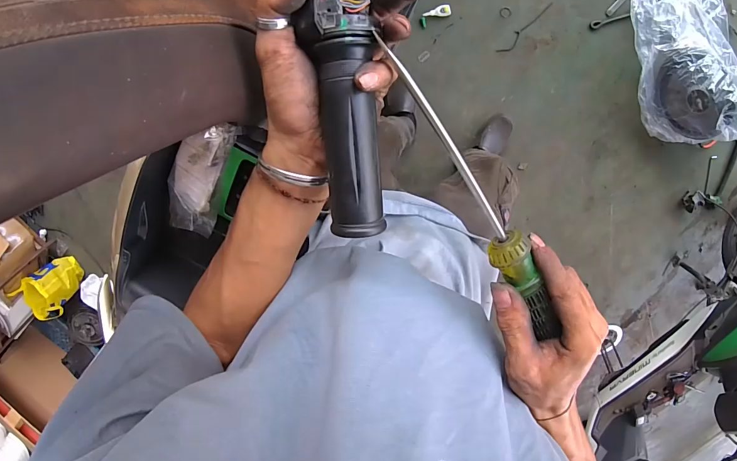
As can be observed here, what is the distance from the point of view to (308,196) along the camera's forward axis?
0.261 metres

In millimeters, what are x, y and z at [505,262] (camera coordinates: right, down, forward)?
(87, 21, 235)

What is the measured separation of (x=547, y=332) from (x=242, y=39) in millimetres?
286

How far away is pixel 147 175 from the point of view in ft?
2.323

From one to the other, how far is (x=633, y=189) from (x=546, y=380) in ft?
4.500

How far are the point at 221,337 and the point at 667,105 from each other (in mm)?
1414

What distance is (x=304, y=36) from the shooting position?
7.72 inches

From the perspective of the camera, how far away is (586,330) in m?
0.223

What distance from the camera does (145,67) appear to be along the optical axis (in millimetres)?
135

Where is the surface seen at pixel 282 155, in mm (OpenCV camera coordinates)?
(-55, -48, 241)

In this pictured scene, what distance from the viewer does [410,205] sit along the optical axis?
48.3 cm

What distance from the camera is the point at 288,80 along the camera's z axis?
20.4 centimetres

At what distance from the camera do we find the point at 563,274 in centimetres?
23.0

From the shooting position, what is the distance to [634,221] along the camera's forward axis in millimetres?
1312

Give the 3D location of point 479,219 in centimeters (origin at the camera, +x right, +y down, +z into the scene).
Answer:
(17.9, -1.6, 60.5)

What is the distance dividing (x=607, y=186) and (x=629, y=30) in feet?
1.907

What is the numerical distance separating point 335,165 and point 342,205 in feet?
0.079

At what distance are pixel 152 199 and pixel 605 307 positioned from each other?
1.814m
